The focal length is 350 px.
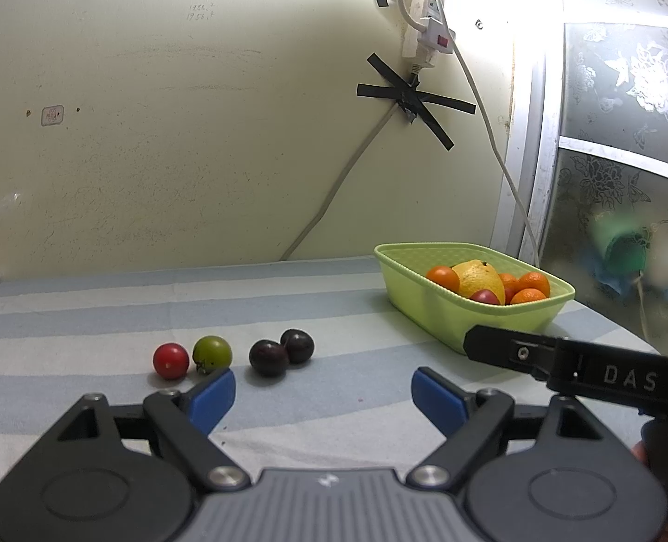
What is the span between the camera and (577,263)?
21.12 inches

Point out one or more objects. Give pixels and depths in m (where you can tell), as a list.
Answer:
- frosted window (621, 160)
- red tomato (170, 360): 0.201 m
- green tomato (212, 353): 0.213 m
- cable (337, 184)
- large yellow citrus (480, 278): 0.287 m
- lime green basket (436, 299): 0.270 m

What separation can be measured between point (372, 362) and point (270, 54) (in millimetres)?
396

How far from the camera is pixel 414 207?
0.562 meters

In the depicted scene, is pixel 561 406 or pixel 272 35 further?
pixel 272 35

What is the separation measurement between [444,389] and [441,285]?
17.6 cm

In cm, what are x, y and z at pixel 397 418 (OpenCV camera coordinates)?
(3.9, 9.0, 19.6)

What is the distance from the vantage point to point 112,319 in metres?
0.273

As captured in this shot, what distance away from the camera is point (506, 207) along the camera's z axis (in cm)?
62.2

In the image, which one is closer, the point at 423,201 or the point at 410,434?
the point at 410,434

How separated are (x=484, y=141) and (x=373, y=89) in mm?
249

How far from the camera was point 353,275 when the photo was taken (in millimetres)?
444

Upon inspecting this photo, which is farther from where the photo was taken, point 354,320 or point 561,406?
point 354,320

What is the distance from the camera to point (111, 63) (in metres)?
0.306

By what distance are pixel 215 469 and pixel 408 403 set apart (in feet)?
0.578

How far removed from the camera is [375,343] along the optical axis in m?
0.280

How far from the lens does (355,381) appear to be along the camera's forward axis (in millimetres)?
229

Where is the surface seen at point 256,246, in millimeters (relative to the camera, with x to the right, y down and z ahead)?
(-109, -35, 478)
